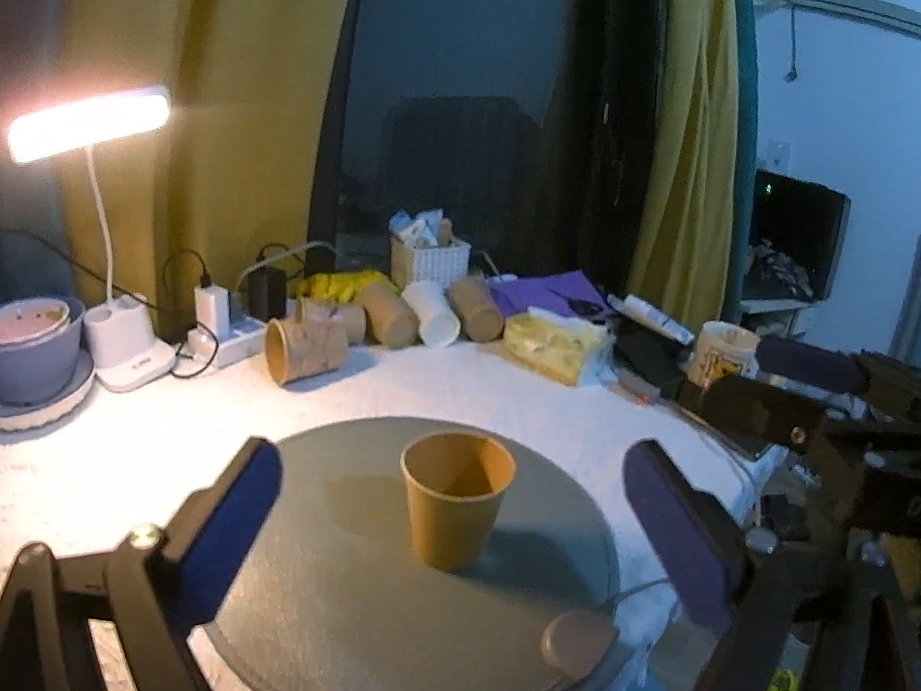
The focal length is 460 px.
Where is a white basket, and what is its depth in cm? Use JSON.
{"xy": [441, 266], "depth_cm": 66.9}
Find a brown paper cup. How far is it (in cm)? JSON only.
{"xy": [457, 476], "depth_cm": 30.6}
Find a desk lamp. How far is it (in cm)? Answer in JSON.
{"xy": [128, 355], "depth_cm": 44.0}
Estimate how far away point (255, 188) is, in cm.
53.2
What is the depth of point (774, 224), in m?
1.52
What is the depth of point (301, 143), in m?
0.54
